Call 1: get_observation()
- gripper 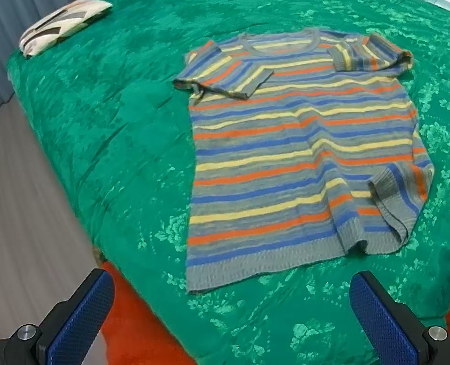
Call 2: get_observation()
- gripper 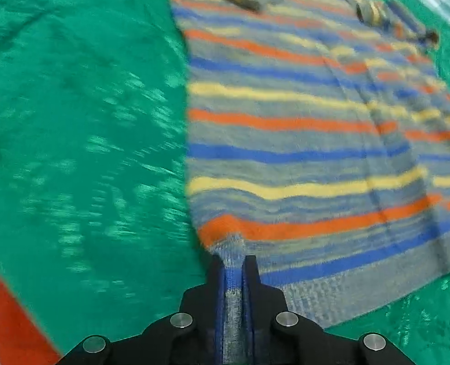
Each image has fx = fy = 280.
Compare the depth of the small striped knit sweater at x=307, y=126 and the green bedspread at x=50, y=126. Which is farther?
small striped knit sweater
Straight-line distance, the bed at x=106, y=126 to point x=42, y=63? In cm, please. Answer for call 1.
54.8
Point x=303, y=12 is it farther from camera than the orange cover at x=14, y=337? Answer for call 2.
Yes
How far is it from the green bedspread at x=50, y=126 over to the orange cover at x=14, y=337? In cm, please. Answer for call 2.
12.0
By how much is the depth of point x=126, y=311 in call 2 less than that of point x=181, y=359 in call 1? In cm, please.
19.5
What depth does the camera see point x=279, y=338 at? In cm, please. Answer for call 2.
7.0
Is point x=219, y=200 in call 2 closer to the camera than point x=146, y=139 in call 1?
Yes
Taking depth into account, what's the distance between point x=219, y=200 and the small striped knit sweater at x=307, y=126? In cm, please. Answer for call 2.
9.2
